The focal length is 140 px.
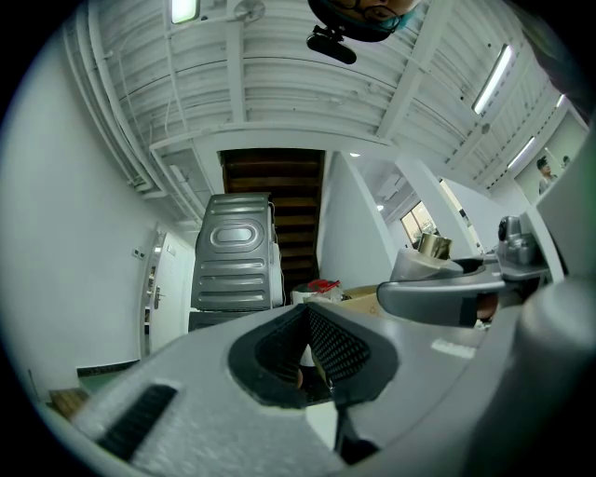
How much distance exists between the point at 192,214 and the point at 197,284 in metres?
1.934

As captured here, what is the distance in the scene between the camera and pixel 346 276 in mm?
1486

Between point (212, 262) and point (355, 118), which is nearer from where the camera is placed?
point (212, 262)

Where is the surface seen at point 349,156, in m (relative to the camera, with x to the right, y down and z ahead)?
(0.516, -0.874, 1.412)

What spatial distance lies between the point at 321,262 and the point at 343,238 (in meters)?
0.945

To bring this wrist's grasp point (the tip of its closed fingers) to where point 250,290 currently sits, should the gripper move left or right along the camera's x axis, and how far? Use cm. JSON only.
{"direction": "left", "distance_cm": 29.8}

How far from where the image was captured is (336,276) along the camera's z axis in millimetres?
1779

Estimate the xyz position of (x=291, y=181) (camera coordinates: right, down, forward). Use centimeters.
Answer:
(-15.5, -67.9, 169.6)

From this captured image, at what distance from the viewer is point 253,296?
2.284ft

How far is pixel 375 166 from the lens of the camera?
3.544 meters

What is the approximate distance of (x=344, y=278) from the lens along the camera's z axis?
5.105 ft

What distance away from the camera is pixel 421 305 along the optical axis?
0.244ft

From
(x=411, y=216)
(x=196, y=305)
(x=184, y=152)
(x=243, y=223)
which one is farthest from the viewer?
(x=411, y=216)

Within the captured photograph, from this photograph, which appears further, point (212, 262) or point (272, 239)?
point (272, 239)

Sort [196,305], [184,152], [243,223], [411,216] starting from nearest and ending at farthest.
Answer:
[196,305], [243,223], [184,152], [411,216]

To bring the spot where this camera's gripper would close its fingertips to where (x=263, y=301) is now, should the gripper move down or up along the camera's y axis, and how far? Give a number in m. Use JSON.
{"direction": "down", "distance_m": 0.300}

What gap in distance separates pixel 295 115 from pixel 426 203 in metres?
1.701

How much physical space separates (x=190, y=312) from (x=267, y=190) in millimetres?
1485

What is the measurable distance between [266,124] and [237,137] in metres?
0.318

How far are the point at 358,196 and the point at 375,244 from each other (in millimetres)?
465

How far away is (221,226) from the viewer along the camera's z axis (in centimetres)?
84.8

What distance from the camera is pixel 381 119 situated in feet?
4.248

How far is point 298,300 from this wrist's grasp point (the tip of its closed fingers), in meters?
1.410

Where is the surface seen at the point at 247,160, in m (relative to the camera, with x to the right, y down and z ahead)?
(-0.653, -0.868, 1.462)

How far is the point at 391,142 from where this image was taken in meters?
1.376

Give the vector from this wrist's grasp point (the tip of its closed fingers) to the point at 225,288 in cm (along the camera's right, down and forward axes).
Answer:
(-43.3, 23.8, 57.7)
